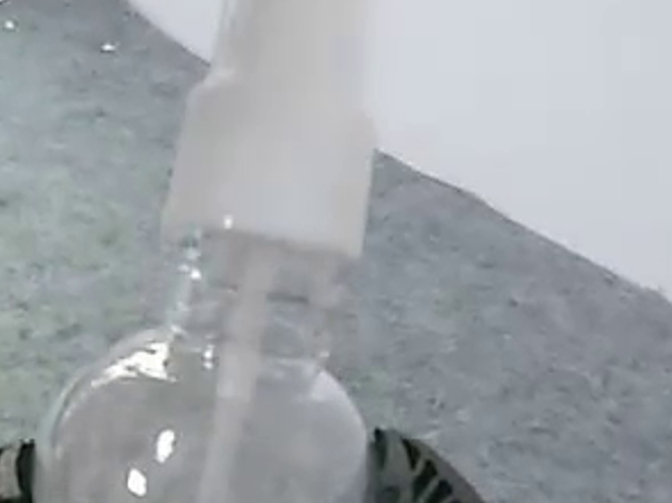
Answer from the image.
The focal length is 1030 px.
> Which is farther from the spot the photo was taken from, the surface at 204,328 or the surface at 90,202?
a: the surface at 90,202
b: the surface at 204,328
a
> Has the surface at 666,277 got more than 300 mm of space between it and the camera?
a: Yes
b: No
a
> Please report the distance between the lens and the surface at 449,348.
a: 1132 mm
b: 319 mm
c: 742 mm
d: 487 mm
d
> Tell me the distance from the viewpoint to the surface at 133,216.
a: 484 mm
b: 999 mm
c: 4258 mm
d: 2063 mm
a
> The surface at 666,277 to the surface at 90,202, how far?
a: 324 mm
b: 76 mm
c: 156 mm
a
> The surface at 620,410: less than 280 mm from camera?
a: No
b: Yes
a
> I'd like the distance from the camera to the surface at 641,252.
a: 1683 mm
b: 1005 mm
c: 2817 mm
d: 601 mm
d
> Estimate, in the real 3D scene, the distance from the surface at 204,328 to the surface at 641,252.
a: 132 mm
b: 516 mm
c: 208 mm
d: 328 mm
b
